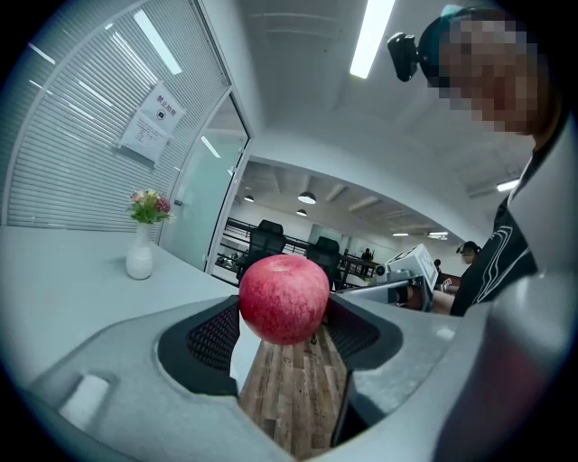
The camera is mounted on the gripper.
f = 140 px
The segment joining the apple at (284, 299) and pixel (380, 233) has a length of 5.28 m.
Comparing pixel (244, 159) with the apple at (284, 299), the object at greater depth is pixel (244, 159).
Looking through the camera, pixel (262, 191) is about 4.28 m away.
